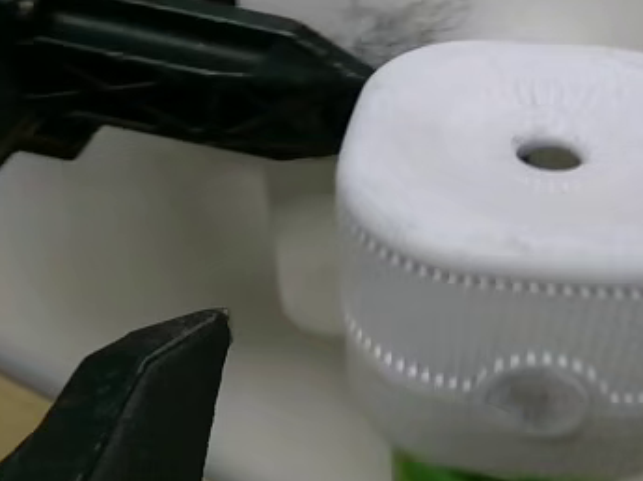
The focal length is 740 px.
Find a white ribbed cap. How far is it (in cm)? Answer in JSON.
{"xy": [547, 317], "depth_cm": 8.4}
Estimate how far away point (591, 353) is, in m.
0.086
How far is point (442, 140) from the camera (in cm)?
9.9
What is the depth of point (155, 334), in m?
0.089
